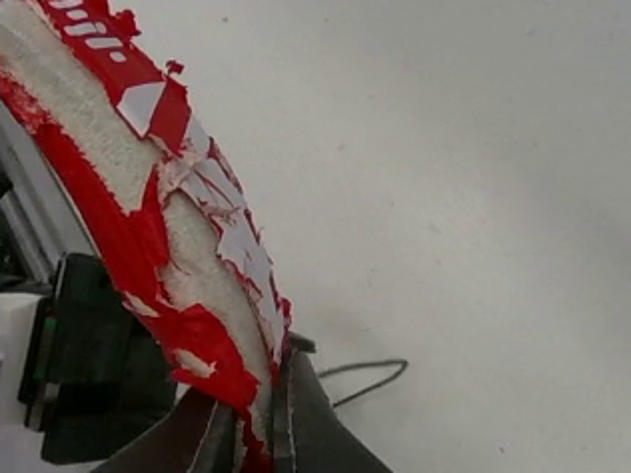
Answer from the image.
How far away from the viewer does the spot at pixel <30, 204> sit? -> Around 69.3 cm.
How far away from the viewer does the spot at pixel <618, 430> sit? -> Around 40.9 cm.
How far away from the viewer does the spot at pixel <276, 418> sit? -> Around 11.1 cm.
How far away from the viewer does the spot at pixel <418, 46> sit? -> Around 58.3 cm.
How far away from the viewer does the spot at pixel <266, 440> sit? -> Around 11.3 cm.
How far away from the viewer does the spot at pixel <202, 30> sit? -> Around 70.3 cm.
